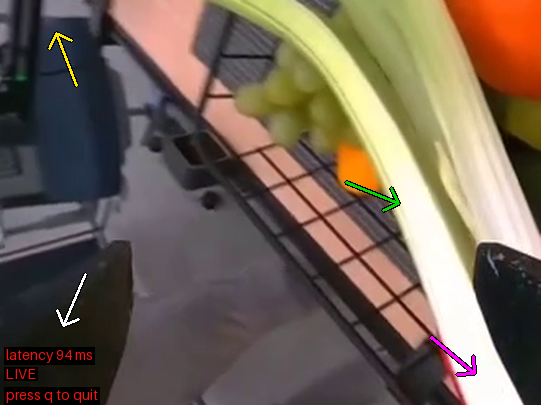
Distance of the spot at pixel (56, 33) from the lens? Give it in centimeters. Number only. 95.1
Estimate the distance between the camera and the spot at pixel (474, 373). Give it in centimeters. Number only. 18.4
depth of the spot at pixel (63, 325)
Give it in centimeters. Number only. 7.4
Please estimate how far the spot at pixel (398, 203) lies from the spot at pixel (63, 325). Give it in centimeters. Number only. 13.4
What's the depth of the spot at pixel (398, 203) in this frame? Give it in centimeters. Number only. 18.5
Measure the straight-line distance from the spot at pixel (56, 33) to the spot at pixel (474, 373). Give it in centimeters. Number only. 97.0
